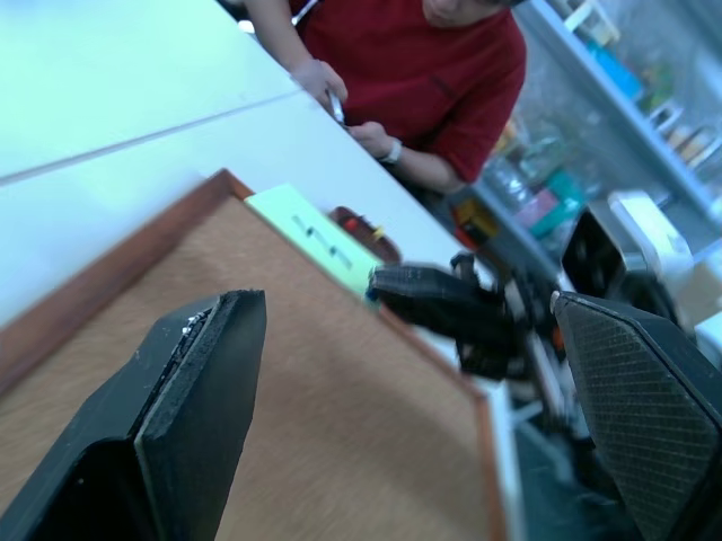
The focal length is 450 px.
Find the depth of pixel x=380, y=280. A rough figure will do.
Looks like 212 mm.
How far from the camera would you say pixel x=290, y=334 is? A rough figure will do.
271 mm, roughly.
Can you tell how far pixel x=669, y=339 is from the camera? A rough figure will do.
Around 71 mm.
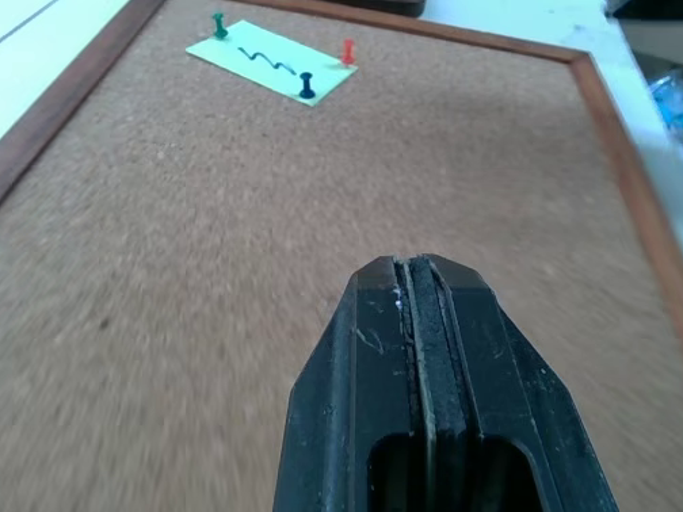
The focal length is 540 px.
Find the depth of pixel x=427, y=447. A rough figure will do.
Looks like 60 mm.
How far from the camera would you say pixel x=274, y=57 is? A rough figure will do.
300 mm, roughly.
Can you tell how far pixel x=88, y=451 is from the camera? A rough figure will do.
Around 150 mm.
